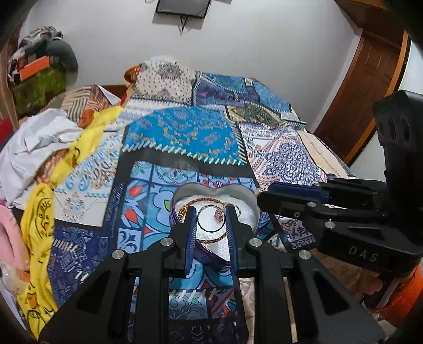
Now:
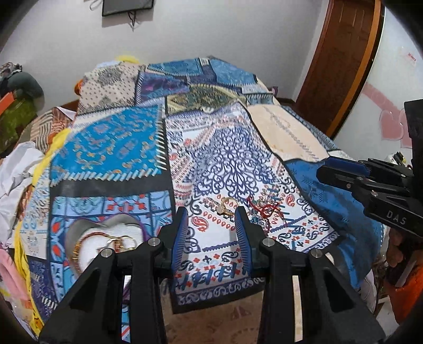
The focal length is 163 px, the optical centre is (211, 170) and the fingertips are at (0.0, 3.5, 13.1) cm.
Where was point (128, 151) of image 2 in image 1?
[212, 141]
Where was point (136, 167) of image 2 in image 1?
[223, 155]
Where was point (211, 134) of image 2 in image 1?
[277, 145]
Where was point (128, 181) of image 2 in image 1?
[216, 165]
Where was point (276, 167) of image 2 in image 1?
[323, 176]
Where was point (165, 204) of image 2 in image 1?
[252, 188]
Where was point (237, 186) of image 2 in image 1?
[306, 182]
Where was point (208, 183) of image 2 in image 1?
[290, 176]
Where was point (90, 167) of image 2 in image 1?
[179, 143]
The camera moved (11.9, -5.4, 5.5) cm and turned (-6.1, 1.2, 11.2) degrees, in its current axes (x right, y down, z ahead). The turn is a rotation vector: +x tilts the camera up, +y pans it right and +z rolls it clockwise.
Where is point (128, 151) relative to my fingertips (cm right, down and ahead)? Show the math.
Match in image 1: (212, 141)
Lens distortion: too large to triangulate
Depth ≈ 24.1 cm
Right of the camera ≈ -13.8 cm
Down from the camera ≈ -3.2 cm
From the fingertips = (right, down, depth) - fingertips = (-13.8, -3.2, 24.1) - (0.0, 3.5, 13.1) = (-13.8, -6.7, 11.0) cm
Between the fingers? no
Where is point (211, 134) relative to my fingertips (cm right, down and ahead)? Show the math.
Match in image 1: (277, 145)
Lens distortion: too large to triangulate
Depth ≈ 26.3 cm
Right of the camera ≈ -0.1 cm
Down from the camera ≈ -6.0 cm
From the fingertips = (right, down, depth) - fingertips = (-0.1, -6.0, 26.3) - (0.0, 3.5, 13.1) = (-0.1, -9.5, 13.2) cm
Between the fingers? no
